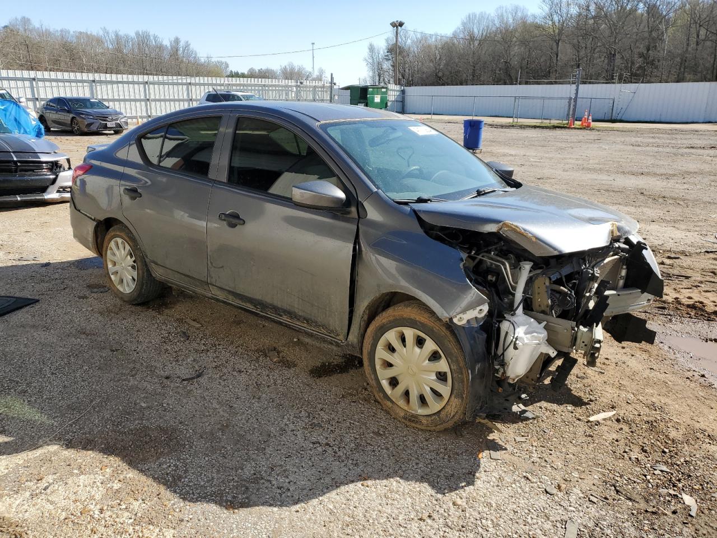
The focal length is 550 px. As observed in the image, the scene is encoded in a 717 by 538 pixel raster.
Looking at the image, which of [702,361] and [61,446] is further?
[702,361]

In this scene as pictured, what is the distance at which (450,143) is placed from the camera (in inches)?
175

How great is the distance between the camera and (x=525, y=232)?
9.53 feet

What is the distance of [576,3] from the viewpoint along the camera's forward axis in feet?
232

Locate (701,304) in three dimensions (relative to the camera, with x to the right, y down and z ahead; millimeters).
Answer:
(3296, 337, 5328)

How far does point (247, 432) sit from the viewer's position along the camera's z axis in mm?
3236

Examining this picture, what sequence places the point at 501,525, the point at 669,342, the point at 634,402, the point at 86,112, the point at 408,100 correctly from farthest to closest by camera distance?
the point at 408,100, the point at 86,112, the point at 669,342, the point at 634,402, the point at 501,525

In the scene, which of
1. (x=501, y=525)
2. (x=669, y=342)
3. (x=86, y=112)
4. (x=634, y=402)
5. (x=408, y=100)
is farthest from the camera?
(x=408, y=100)

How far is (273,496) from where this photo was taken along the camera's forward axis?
2715 mm

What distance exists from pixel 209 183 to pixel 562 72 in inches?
2994

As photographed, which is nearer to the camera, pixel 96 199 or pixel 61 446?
pixel 61 446

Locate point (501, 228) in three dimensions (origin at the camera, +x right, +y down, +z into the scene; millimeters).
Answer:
(760, -213, 2951)

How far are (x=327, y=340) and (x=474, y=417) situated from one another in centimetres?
105

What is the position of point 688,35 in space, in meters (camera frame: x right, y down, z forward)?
(35.50, -25.08, 59.53)

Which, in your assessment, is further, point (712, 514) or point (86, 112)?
point (86, 112)

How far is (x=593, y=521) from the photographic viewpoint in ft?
8.50

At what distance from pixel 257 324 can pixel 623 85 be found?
44.9 m

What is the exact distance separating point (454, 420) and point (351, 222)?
130 cm

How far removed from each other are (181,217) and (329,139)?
54.6 inches

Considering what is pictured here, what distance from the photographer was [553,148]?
68.1 ft

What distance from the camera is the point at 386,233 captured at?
324 centimetres

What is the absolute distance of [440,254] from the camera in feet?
10.0

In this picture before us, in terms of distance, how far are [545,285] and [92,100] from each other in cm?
2509
